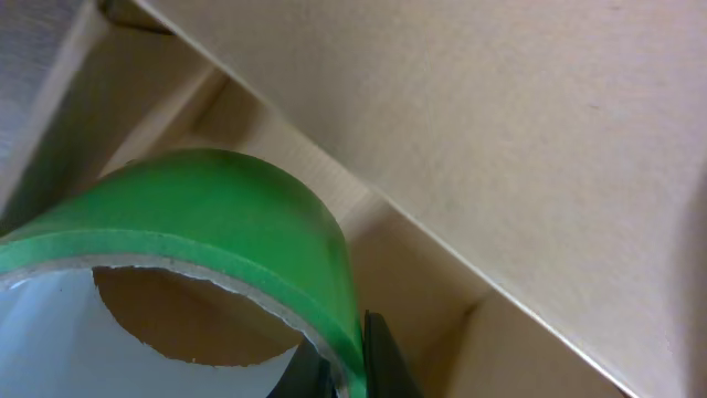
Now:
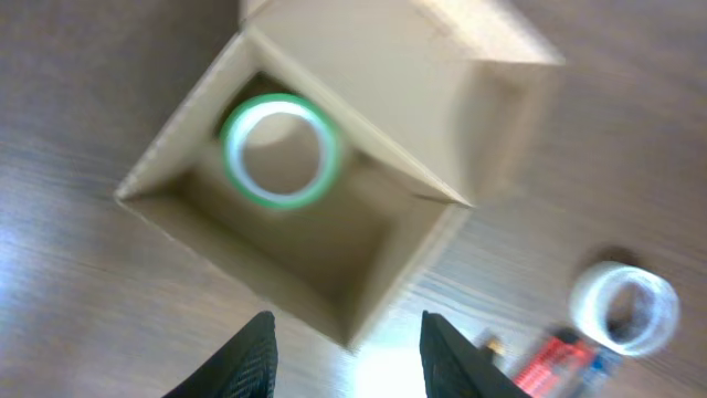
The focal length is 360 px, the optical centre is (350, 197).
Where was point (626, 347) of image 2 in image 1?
out of view
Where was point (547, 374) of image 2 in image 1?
out of view
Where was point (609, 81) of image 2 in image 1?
out of view
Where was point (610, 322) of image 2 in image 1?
out of view
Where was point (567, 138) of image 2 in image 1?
out of view
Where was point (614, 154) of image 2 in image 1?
out of view
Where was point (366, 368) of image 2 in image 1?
out of view
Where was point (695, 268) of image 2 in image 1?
out of view
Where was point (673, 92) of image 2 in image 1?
out of view
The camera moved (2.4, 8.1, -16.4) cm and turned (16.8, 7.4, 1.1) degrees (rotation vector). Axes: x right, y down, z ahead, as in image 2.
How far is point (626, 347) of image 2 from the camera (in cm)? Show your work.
Match in image 1: out of view, so can't triangulate
Depth by eye ≈ 37.9 cm
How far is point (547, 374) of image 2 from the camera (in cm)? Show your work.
Match in image 1: out of view, so can't triangulate
Depth by eye ≈ 39.3 cm
